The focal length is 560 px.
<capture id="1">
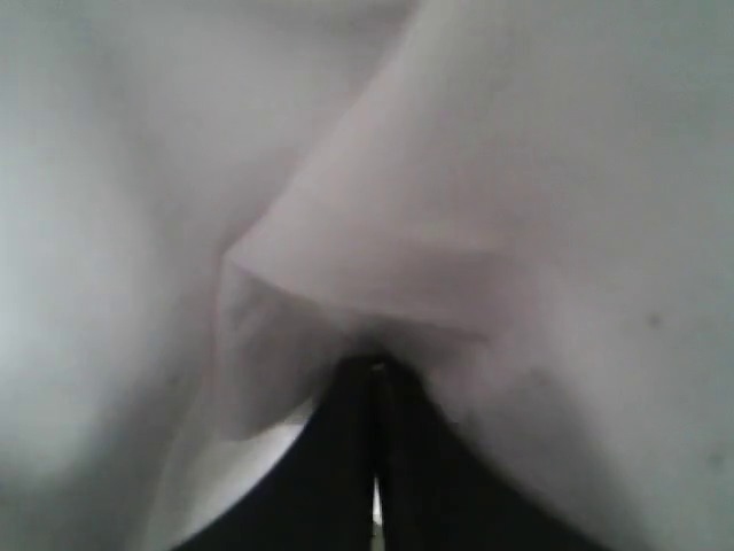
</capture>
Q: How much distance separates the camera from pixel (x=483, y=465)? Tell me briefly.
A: The range from the camera to pixel (x=483, y=465) is 8 centimetres.
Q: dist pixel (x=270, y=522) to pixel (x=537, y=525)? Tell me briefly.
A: The distance from pixel (x=270, y=522) to pixel (x=537, y=525) is 3 centimetres.
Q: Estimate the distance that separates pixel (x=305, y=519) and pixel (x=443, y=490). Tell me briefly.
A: As the crow flies, pixel (x=305, y=519) to pixel (x=443, y=490) is 2 centimetres.
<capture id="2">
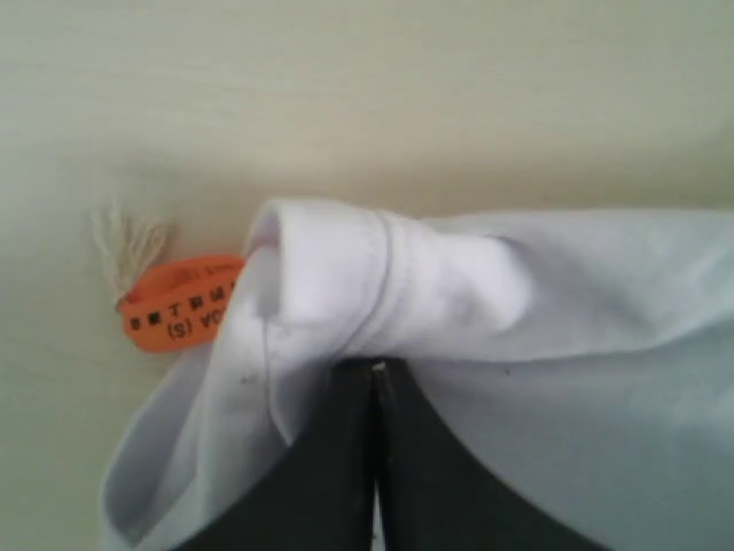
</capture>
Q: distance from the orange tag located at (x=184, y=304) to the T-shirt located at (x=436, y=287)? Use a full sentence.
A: From the orange tag located at (x=184, y=304) to the T-shirt located at (x=436, y=287) it is 5 centimetres.
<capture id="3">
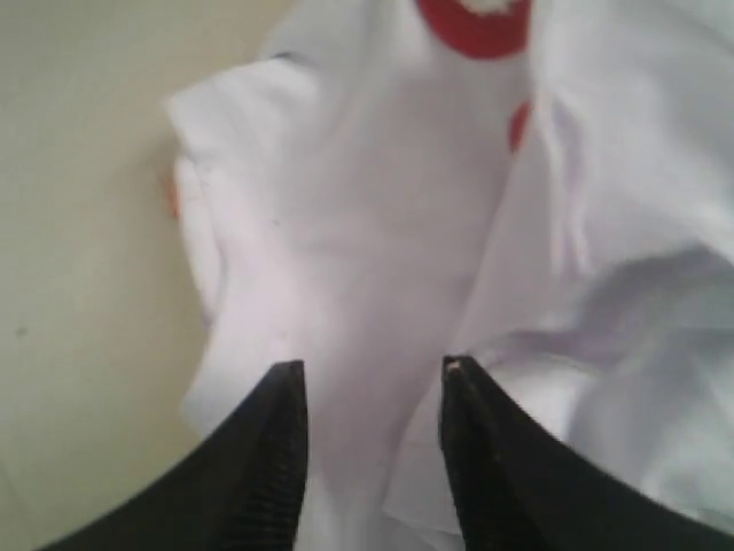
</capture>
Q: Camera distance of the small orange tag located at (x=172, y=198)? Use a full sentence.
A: From the viewpoint of this photo, the small orange tag located at (x=172, y=198) is 24 centimetres away.
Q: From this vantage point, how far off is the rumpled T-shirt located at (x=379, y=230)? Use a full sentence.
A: The distance between the lens and the rumpled T-shirt located at (x=379, y=230) is 20 centimetres.
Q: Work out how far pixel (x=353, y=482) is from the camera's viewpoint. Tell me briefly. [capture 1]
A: The camera's distance to pixel (x=353, y=482) comes out to 7 centimetres.
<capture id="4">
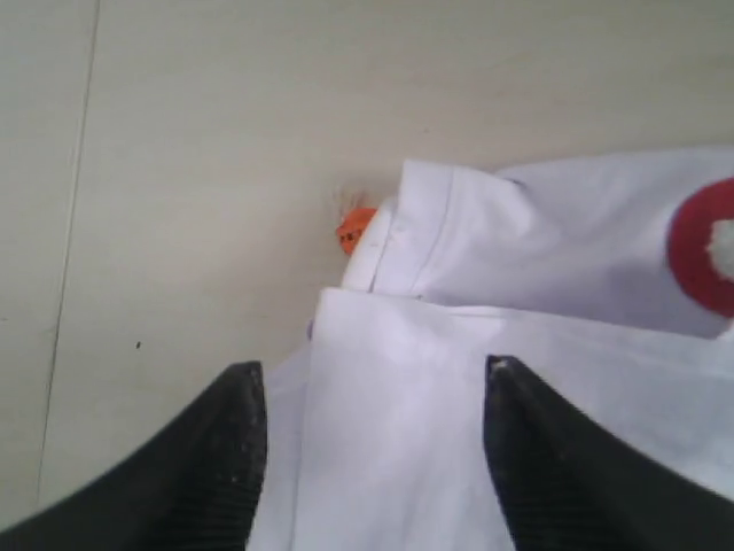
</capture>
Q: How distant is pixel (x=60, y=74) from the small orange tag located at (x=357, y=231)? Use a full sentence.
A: Pixel (x=60, y=74) lies at a distance from the small orange tag located at (x=357, y=231) of about 29 centimetres.
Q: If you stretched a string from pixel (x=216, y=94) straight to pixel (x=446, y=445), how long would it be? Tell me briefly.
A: Pixel (x=216, y=94) and pixel (x=446, y=445) are 23 centimetres apart.
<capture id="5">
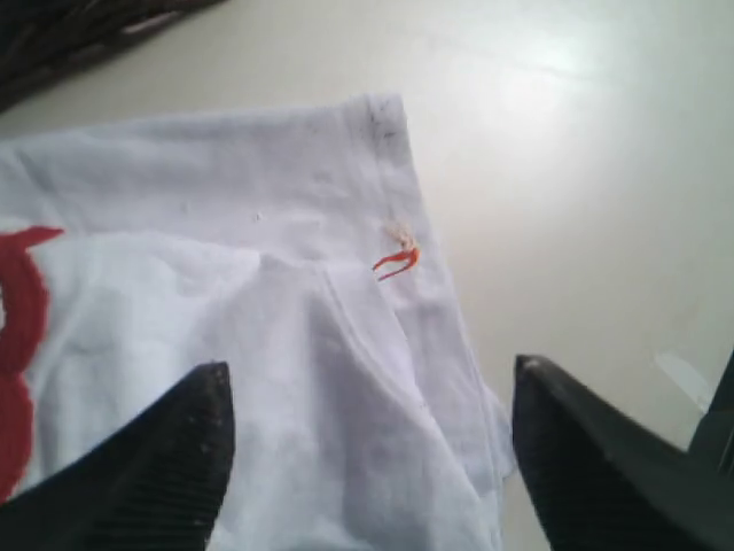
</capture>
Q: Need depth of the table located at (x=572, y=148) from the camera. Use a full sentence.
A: The camera's distance to the table located at (x=572, y=148) comes out to 37 centimetres.
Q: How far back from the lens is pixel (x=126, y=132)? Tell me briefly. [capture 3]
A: From the lens, pixel (x=126, y=132) is about 25 centimetres away.
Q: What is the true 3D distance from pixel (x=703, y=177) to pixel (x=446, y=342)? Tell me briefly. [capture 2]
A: Between pixel (x=703, y=177) and pixel (x=446, y=342), the distance is 6 centimetres.
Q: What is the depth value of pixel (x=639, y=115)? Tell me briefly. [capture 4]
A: The distance from the camera to pixel (x=639, y=115) is 20 centimetres.
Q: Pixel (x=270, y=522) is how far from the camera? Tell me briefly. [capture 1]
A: The distance between the lens and pixel (x=270, y=522) is 6 centimetres.
